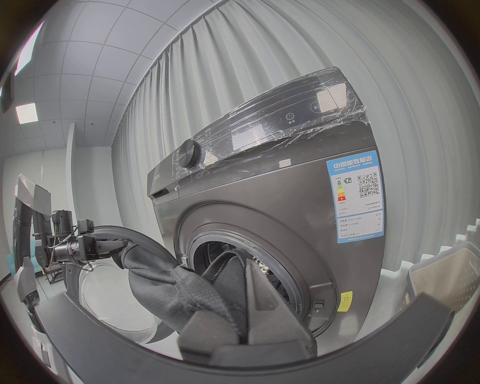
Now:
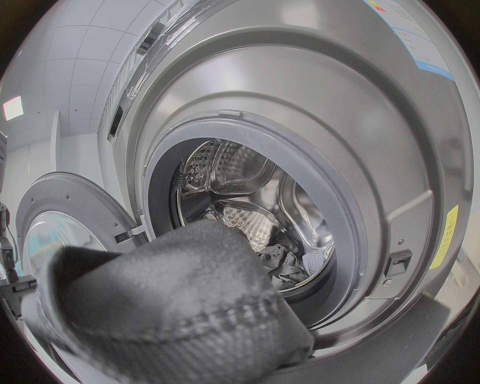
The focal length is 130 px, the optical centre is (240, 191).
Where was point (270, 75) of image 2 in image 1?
[266, 234]
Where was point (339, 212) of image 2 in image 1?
[287, 283]
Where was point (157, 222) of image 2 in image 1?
[196, 264]
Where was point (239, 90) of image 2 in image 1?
[253, 233]
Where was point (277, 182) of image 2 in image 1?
hidden
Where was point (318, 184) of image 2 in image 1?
[279, 274]
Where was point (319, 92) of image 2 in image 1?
[284, 247]
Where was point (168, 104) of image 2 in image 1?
[212, 216]
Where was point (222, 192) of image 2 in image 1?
hidden
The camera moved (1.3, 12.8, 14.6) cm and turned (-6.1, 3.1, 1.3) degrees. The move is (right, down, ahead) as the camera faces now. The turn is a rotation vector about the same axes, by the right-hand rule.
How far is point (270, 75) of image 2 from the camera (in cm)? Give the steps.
In image 1: (266, 234)
Lens distortion: too large to triangulate
Estimated depth: about 7.0 cm
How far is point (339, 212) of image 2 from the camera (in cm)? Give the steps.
In image 1: (287, 283)
Lens distortion: too large to triangulate
Estimated depth: about 7.0 cm
